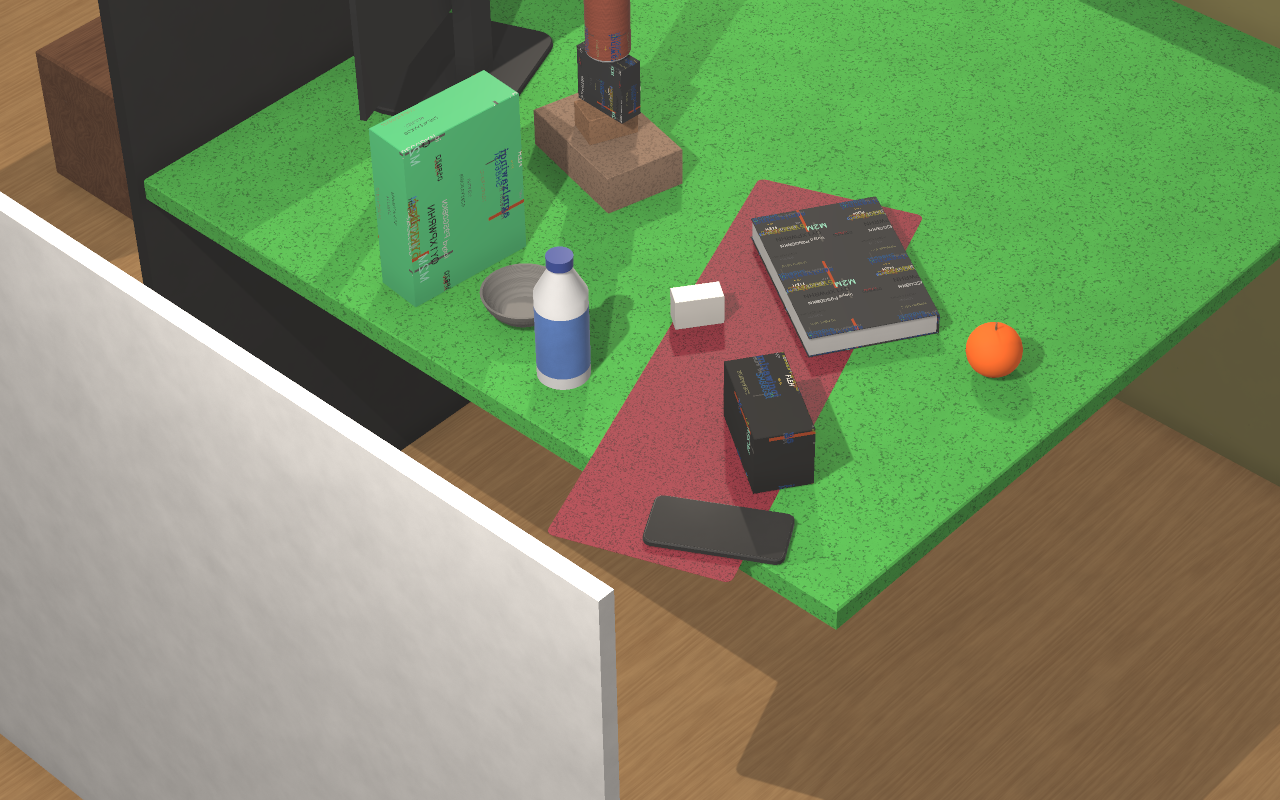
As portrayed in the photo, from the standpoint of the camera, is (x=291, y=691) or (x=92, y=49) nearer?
(x=291, y=691)

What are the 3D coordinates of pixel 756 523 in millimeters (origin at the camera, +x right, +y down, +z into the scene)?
(120, 127, 3065)

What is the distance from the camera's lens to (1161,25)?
3.743 meters

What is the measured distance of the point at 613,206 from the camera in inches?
136.49

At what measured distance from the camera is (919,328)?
10.797ft

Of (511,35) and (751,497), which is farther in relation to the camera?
(511,35)

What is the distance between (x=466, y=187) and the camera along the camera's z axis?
3.302m

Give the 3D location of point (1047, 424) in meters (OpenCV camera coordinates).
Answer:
(0.437, 0.026, 3.186)

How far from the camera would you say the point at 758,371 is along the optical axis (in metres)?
3.137

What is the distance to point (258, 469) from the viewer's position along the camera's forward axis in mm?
2918

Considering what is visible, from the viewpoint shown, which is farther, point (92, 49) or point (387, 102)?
point (92, 49)

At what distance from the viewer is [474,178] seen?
3303 mm

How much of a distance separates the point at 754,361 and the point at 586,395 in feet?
0.658

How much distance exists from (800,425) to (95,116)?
178.7 centimetres

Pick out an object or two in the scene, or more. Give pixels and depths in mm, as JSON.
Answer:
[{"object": "box", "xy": [610, 85], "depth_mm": 3433}, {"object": "monitor", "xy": [441, 56], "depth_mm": 3696}]

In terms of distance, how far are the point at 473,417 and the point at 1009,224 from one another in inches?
41.54

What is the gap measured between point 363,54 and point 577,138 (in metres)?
0.285

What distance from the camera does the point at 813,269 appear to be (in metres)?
3.344
